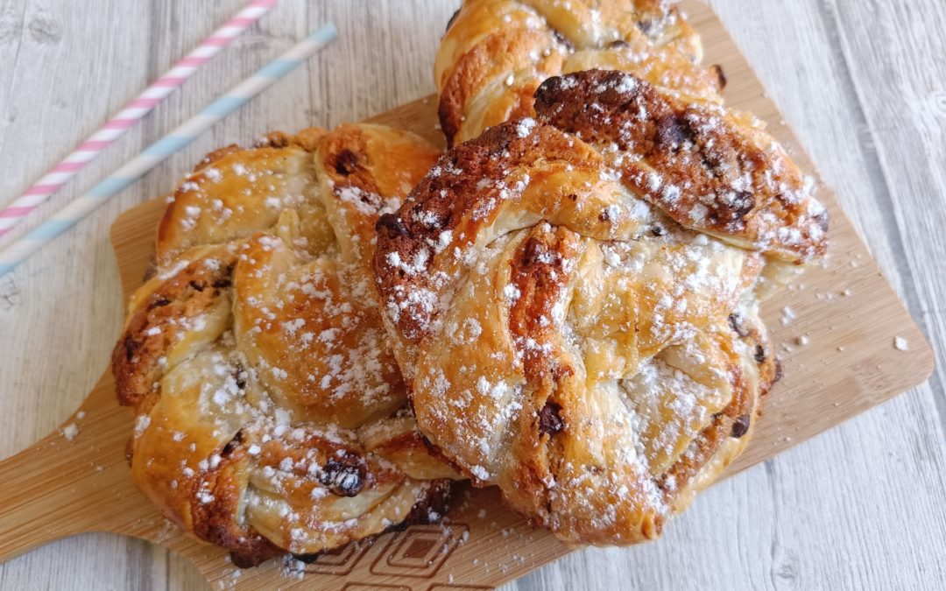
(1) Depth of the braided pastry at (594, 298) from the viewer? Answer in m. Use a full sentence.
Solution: The braided pastry at (594, 298) is at a depth of 0.283 m.
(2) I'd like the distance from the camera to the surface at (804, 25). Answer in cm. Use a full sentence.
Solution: In camera coordinates, the surface at (804, 25) has a depth of 41.5 cm.
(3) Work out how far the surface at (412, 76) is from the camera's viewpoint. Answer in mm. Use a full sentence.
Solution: Seen from the camera, the surface at (412, 76) lies at a depth of 400 mm.
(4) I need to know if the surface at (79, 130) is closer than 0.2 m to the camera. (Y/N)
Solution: N.
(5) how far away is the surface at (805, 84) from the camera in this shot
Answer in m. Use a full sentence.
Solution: The surface at (805, 84) appears at a camera distance of 0.405 m.
